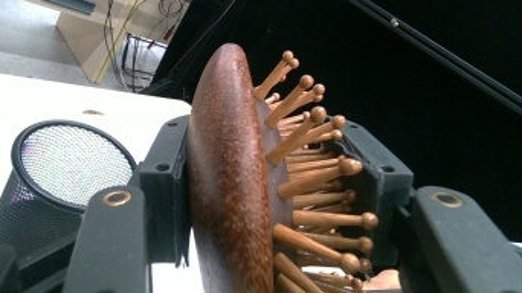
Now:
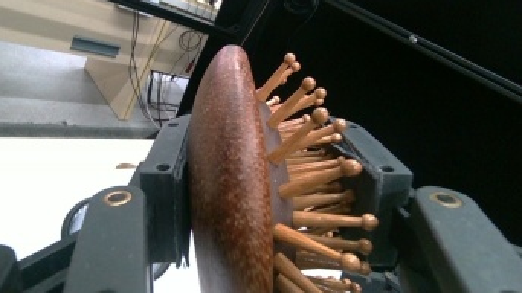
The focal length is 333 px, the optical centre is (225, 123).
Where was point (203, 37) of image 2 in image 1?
[185, 4]
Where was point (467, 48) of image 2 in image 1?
[445, 36]
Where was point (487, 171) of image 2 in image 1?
[449, 157]
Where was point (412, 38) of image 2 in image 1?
[394, 22]
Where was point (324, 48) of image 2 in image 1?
[307, 25]
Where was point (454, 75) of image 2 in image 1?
[429, 62]
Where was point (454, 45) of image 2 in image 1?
[432, 32]
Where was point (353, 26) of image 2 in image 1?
[337, 6]
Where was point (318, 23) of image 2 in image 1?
[303, 0]
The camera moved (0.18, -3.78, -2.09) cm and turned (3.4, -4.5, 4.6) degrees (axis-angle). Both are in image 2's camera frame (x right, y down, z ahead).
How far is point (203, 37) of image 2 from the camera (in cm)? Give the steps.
In image 1: (185, 4)
Lens distortion: small
Without the rotation = (185, 4) rotated by (-3.4, 4.5, -4.6) degrees = (203, 29)
Disparity in y = 29 - 37 = -8 px, too small to triangulate
Depth ~ 173.6 cm
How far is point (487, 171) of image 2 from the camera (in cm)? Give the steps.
In image 1: (449, 157)
Lens distortion: small
Without the rotation = (449, 157) rotated by (-3.4, 4.5, -4.6) degrees = (494, 159)
Disparity in y = 159 - 171 = -12 px
Pixels from centre = 159 - 123 = 36 px
Depth = (focal length * move down - pixels from centre * move ahead) / disparity = (333 * (-3.78) - 36 * (-2.09)) / (-12) = (-1258.74 - (-75.24)) / (-12) = -1183.5 / (-12) = 98.6 cm
